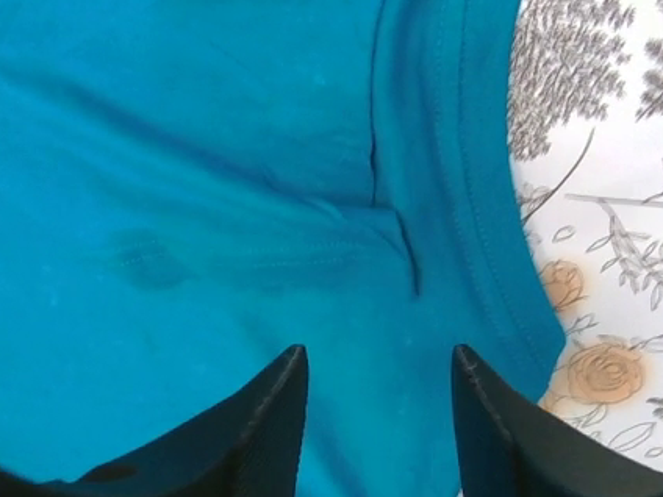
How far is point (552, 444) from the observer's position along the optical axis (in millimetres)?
83

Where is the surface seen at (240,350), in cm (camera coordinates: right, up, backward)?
(-3.8, -4.3, -25.8)

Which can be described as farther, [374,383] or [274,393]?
[374,383]

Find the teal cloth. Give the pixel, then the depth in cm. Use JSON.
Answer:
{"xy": [164, 132], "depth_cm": 22.8}

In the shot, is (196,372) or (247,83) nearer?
(247,83)

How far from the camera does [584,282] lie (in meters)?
0.204

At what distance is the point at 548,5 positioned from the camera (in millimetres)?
176

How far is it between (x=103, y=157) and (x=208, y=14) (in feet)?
0.230

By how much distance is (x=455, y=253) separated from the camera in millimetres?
213

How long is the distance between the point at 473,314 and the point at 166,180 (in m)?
0.124

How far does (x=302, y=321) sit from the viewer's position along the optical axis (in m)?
0.242

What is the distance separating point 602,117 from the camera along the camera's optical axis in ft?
0.600

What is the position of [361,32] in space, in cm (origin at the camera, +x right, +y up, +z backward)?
(1.0, 6.7, -19.4)

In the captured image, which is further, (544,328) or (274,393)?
(544,328)

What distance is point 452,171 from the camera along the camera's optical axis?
0.662 ft

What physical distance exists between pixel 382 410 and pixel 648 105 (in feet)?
0.490

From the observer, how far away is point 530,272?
20.7 centimetres

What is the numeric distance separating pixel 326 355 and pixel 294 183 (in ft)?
0.234
